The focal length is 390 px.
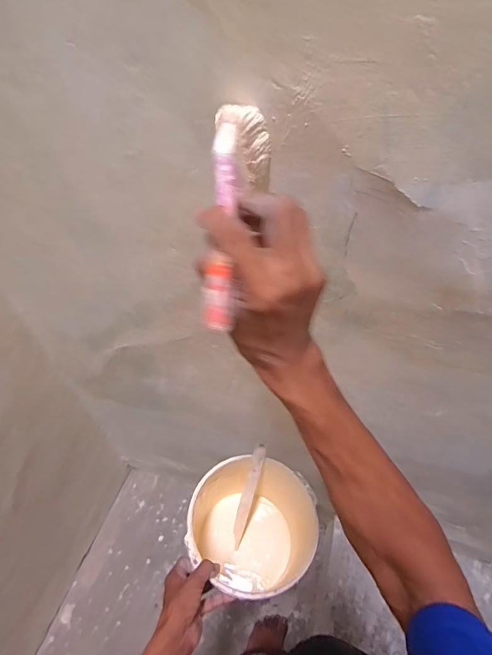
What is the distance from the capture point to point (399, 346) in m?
0.517

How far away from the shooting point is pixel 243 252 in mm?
244

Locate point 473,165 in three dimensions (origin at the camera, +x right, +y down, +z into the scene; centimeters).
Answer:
(17.7, -12.6, 30.1)

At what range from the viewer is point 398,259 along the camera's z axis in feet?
1.287

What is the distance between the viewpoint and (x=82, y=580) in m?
1.336

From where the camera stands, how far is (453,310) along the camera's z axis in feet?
1.412

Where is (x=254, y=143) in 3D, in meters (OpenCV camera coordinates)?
(0.007, -0.155, 0.326)

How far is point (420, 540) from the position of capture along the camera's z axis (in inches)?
11.98

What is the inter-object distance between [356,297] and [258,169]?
0.645 ft

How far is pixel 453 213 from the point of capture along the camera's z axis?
33.5 centimetres

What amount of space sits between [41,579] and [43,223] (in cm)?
109.6

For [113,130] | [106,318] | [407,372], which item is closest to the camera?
[113,130]

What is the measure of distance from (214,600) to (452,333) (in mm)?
505

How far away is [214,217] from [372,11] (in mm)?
168

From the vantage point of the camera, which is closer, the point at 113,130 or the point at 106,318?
the point at 113,130

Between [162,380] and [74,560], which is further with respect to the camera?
[74,560]

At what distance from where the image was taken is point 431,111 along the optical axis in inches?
11.02

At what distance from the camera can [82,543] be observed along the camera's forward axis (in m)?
1.301

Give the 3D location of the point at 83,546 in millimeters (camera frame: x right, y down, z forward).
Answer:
(-554, 750, 1319)

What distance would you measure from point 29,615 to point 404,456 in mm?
1155

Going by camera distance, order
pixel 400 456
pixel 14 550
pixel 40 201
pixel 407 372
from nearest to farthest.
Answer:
pixel 40 201, pixel 407 372, pixel 400 456, pixel 14 550

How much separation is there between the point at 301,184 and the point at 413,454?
597mm

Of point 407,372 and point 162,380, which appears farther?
point 162,380
